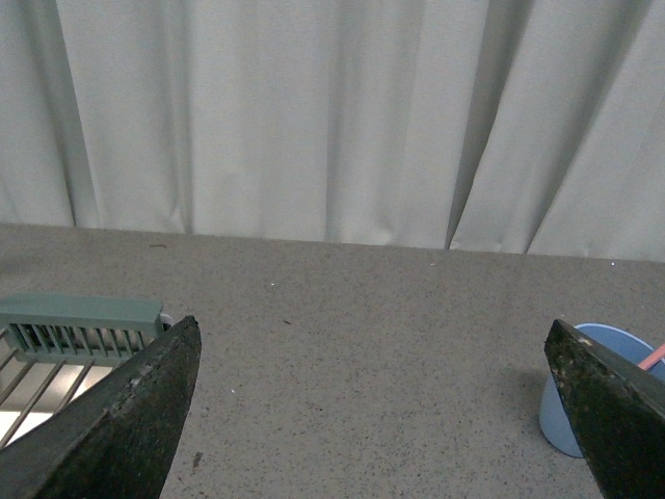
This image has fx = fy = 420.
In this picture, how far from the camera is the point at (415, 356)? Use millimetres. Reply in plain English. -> The point at (415, 356) is at a depth of 464 mm.
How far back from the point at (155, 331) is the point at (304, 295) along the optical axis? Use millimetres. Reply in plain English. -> The point at (304, 295) sits deeper in the scene than the point at (155, 331), by 94 mm.
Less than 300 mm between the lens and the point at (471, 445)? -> No.
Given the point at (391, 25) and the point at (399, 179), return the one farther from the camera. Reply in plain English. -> Between the point at (391, 25) and the point at (399, 179), the one lying at greater depth is the point at (399, 179).
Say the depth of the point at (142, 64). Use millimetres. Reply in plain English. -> Looking through the camera, the point at (142, 64) is about 513 mm away.
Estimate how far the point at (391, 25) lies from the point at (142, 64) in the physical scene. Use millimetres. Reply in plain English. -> The point at (391, 25) lies at a distance from the point at (142, 64) of about 309 mm.
